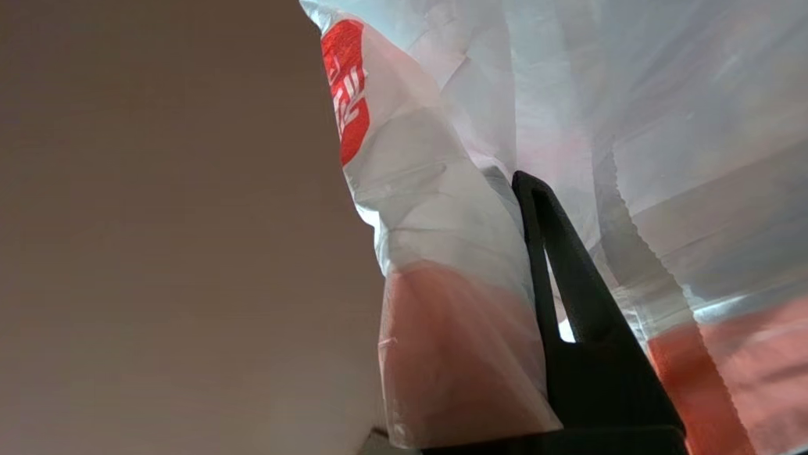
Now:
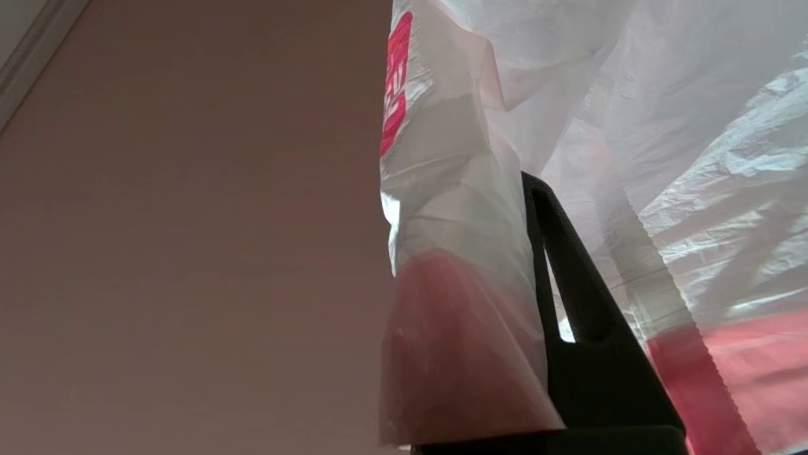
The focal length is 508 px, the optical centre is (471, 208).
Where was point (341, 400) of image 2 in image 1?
[303, 241]
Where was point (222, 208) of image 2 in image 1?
[108, 50]
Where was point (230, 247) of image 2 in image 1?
[134, 96]
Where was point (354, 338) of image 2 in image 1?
[300, 176]
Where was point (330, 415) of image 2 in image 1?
[295, 257]
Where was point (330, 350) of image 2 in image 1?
[277, 192]
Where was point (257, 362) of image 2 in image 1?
[203, 216]
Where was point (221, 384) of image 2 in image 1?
[173, 244]
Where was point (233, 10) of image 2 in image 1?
out of view
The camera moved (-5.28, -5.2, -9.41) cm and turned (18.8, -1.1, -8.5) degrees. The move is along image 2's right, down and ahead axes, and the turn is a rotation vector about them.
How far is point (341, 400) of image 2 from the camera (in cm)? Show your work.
In image 1: (303, 241)
Lens distortion: small
With the camera's turn undone = (303, 241) rotated by (-18.8, 1.1, 8.5) degrees = (286, 390)
Shift in x = 286 - 341 = -55 px
Pixels from centre = 286 - 471 = -185 px
Depth = (focal length · move right - pixels from centre · move ahead) / shift = (508 · (-5.28) - (-185) · (-9.41)) / (-55) = (-2682.24 - 1740.85) / (-55) = -4423.09 / (-55) = 80.4 cm
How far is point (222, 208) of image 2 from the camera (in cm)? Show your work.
In image 1: (108, 50)
Lens distortion: small
With the camera's turn undone = (108, 50) rotated by (-18.8, 1.1, 8.5) degrees = (157, 175)
Shift in x = 157 - 222 = -65 px
Pixels from centre = 157 - 471 = -314 px
Depth = (focal length · move right - pixels from centre · move ahead) / shift = (508 · (-5.28) - (-314) · (-9.41)) / (-65) = (-2682.24 - 2954.74) / (-65) = -5636.98 / (-65) = 86.7 cm
